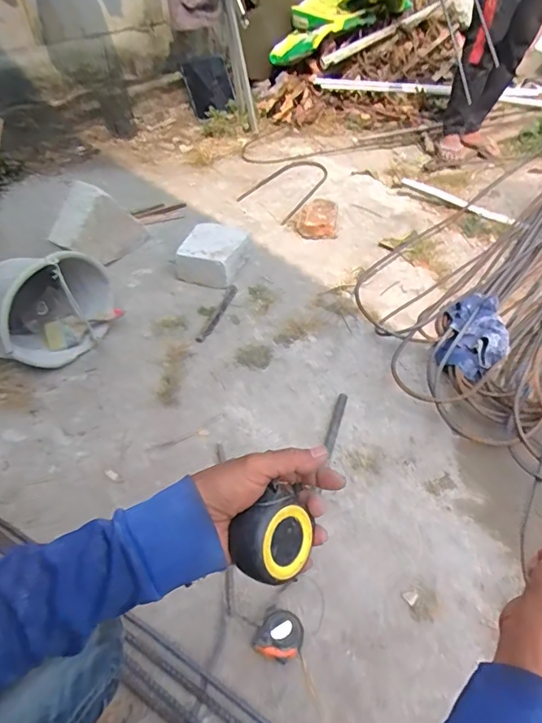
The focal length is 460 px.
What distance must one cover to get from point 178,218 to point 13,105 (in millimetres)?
636

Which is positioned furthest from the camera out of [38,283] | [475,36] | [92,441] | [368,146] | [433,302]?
[368,146]

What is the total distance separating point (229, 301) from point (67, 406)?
1.574 feet

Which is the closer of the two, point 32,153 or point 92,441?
point 92,441

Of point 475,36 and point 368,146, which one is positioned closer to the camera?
point 475,36

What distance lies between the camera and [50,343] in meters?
1.069

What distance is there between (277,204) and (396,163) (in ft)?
1.795

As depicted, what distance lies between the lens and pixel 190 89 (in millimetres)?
1921

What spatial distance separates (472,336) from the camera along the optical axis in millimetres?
1081

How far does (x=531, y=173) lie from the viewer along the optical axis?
1.713 meters

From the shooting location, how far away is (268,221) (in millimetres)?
1507

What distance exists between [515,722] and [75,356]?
102.2 cm

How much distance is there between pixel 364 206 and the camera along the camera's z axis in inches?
62.71

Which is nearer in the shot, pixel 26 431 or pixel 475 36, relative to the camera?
pixel 26 431

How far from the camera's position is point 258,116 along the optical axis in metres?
1.878

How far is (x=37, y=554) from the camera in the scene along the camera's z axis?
1.074ft

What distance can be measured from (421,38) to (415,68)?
114 millimetres

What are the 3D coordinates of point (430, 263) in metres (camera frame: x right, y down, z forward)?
(0.474, -0.291, 1.372)

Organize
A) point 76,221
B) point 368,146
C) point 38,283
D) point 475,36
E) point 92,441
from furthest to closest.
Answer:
point 368,146 > point 475,36 > point 76,221 > point 38,283 > point 92,441

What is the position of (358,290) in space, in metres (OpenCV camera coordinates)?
(0.237, -0.193, 1.252)

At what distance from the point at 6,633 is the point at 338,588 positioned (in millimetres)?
566

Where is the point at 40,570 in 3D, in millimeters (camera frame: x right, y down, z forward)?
(-159, 144, 320)

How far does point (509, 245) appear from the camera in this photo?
1431 mm
